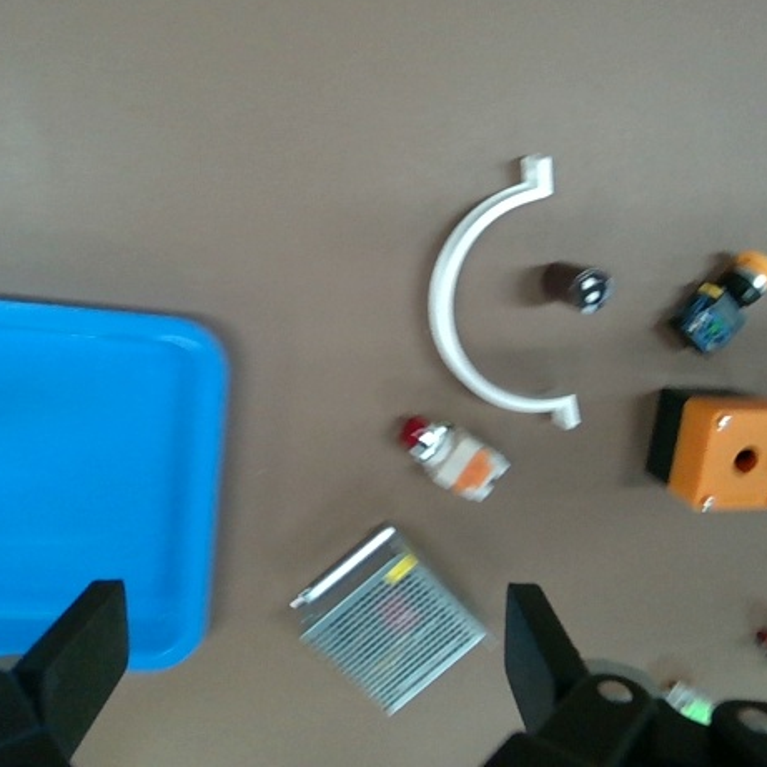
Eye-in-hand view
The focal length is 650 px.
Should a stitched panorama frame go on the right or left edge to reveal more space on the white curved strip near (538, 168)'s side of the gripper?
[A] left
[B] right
[B]
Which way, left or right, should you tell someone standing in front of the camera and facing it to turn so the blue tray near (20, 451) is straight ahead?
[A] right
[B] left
[A]
